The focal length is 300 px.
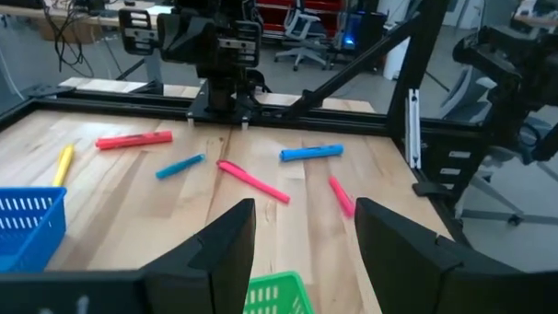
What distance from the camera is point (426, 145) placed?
2.075 ft

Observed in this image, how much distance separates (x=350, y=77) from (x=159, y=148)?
1.220ft

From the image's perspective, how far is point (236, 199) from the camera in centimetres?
42.8

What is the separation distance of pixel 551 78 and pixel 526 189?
1927mm

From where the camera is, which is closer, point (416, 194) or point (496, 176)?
point (416, 194)

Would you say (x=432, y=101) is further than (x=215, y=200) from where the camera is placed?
Yes

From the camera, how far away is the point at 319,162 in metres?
0.527

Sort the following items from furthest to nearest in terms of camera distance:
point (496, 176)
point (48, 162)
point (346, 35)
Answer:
point (346, 35)
point (496, 176)
point (48, 162)

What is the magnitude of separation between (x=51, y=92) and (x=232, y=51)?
17.99 inches

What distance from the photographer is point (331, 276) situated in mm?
334

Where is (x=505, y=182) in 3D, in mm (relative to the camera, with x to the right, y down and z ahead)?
(1571, 180, 2041)

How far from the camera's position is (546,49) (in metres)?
0.539

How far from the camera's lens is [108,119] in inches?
23.11

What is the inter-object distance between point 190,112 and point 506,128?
0.662 m

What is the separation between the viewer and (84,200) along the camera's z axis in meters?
0.397

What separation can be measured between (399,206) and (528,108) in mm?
389

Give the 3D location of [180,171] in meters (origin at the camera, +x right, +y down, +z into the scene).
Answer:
(-0.154, 0.023, 0.468)

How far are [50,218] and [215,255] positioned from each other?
0.332 meters

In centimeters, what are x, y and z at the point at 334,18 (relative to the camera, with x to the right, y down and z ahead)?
(70.9, -175.9, 380.7)

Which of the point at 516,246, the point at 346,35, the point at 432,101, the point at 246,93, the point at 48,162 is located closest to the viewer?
the point at 48,162

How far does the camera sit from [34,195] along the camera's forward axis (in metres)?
0.328

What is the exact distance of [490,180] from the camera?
2.045m

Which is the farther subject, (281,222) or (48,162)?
(48,162)
